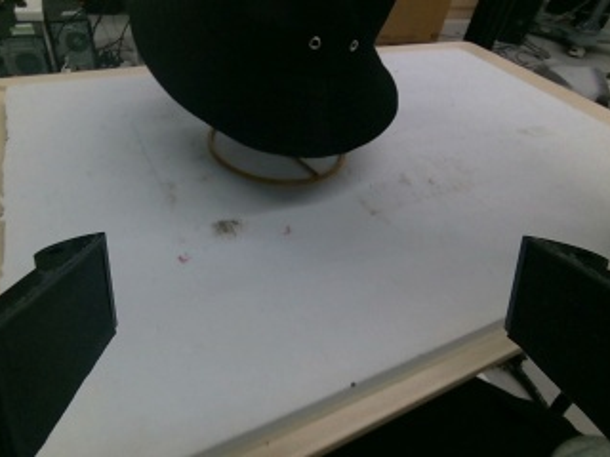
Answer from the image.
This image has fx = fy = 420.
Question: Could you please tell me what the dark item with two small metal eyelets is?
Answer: It appears to be a black bucket-style hat.

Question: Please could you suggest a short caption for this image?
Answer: Black hat on a stand before a gripper

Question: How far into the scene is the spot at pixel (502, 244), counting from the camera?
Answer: 16.2 inches

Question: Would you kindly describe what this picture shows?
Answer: A black hat rests on a stand with a round tan base on a scuffed white tabletop with wooden edging, with two dark gripper fingers in the foreground and cluttered equipment behind.

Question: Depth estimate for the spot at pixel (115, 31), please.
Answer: 94.0 inches

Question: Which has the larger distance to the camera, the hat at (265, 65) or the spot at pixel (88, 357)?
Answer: the hat at (265, 65)

